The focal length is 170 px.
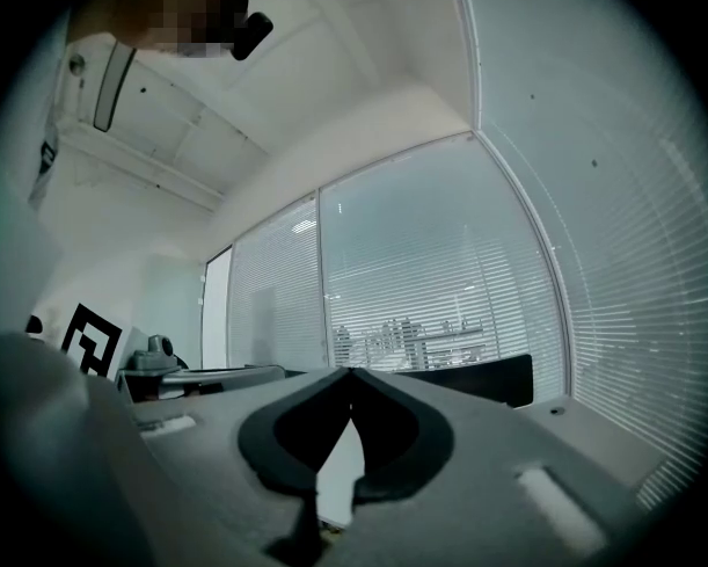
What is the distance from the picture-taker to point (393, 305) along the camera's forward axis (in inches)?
32.45

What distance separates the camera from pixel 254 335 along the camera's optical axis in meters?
1.205

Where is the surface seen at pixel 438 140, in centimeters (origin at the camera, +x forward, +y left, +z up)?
(86.1, -54.4, 91.0)

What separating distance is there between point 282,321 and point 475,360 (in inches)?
43.53

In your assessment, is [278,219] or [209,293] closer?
[278,219]

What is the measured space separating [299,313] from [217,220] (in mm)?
2127

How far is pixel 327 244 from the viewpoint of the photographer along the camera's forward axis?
106.5cm

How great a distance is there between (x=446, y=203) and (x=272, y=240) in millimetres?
1254

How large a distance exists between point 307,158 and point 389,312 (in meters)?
1.512

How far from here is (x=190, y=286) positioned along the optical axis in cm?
170.4

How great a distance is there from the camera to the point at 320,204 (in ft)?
3.828

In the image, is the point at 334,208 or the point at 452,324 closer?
the point at 452,324

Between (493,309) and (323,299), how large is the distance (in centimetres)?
85.2

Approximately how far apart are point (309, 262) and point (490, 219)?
1.040 metres

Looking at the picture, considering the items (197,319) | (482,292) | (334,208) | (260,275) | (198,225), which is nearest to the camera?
(482,292)

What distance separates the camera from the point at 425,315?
75.1cm

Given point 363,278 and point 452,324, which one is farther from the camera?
point 363,278

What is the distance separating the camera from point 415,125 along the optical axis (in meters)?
0.939

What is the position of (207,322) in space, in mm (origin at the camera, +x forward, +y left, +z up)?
(1611, 1641, -454)

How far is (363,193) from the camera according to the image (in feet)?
3.366

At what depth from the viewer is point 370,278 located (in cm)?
90.1

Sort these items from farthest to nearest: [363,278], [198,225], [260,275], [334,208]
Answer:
1. [198,225]
2. [260,275]
3. [334,208]
4. [363,278]

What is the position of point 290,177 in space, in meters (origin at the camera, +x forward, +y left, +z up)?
(1.395, 0.584, 0.963)
